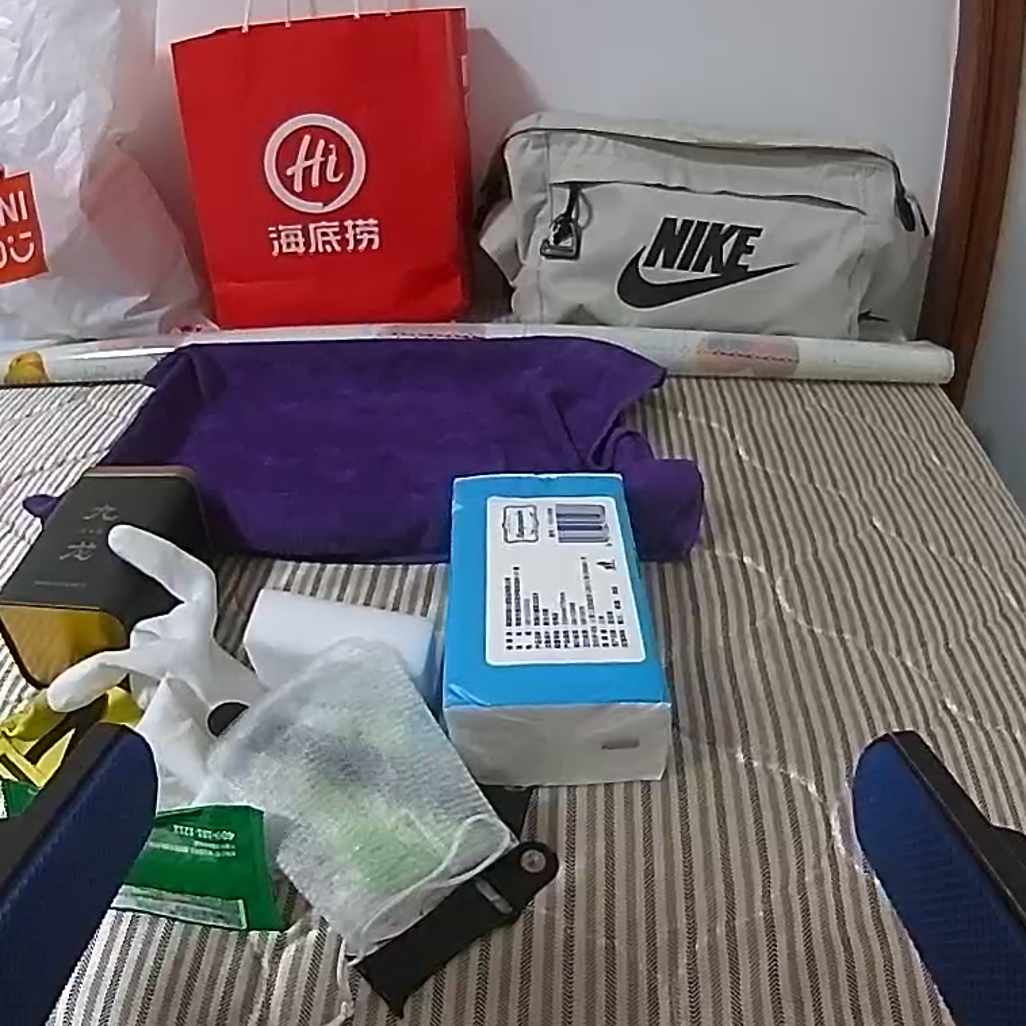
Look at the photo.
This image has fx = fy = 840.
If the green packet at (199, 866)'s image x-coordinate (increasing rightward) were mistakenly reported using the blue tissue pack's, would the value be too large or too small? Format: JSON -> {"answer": "too large"}
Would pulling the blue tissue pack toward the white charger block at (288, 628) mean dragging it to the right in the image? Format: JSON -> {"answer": "no"}
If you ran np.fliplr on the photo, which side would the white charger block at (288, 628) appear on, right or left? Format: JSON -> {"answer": "right"}
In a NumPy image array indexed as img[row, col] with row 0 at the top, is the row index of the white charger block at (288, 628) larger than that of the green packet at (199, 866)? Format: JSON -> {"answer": "no"}
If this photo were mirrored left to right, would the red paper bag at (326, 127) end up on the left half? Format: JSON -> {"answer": "no"}
